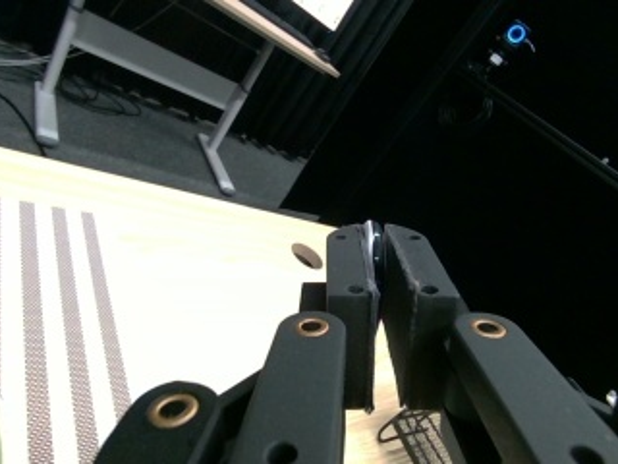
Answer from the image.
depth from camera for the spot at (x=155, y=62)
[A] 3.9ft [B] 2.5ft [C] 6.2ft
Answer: [C]
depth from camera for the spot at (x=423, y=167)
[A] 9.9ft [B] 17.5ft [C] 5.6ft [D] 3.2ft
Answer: [C]
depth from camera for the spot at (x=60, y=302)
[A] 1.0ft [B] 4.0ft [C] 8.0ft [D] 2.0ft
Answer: [A]
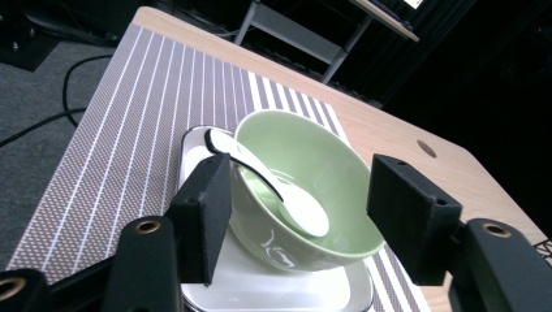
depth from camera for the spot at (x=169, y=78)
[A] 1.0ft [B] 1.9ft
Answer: [A]
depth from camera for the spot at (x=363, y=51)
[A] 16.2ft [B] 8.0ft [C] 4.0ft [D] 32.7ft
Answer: [B]
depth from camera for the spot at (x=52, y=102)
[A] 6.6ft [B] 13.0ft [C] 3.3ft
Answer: [C]
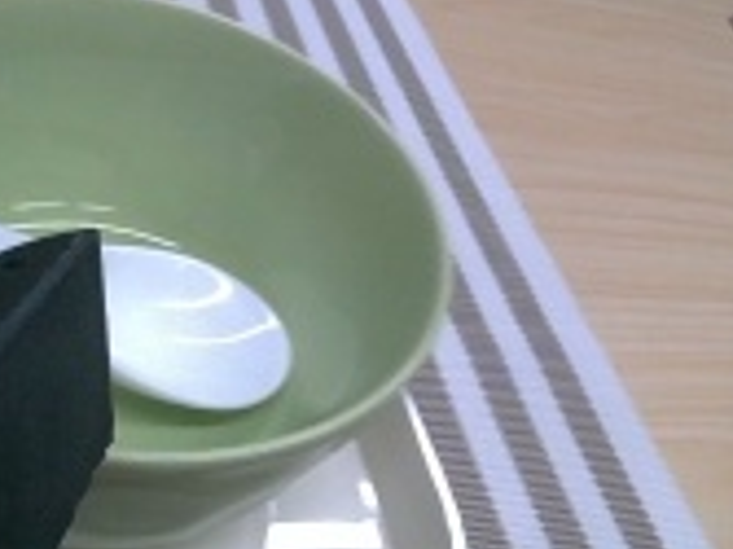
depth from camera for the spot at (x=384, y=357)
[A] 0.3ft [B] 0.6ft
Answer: [B]
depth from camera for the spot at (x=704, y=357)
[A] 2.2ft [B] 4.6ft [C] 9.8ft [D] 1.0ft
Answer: [D]
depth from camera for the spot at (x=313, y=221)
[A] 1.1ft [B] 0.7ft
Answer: [B]
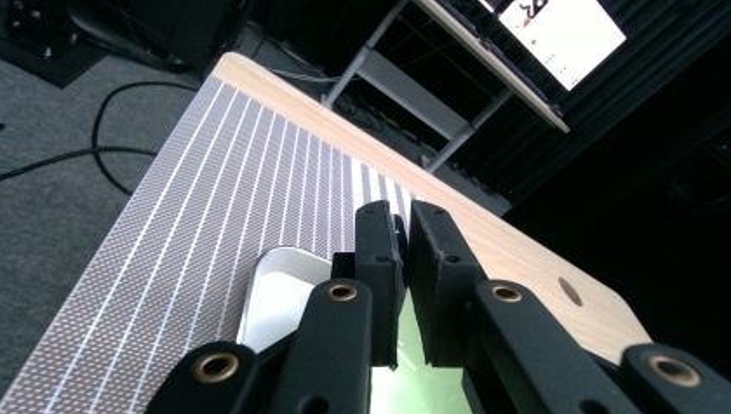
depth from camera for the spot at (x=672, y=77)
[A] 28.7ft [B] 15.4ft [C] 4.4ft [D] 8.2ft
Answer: [C]
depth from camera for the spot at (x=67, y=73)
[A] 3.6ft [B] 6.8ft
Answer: [A]
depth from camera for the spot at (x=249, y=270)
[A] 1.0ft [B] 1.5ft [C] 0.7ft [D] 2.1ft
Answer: [C]
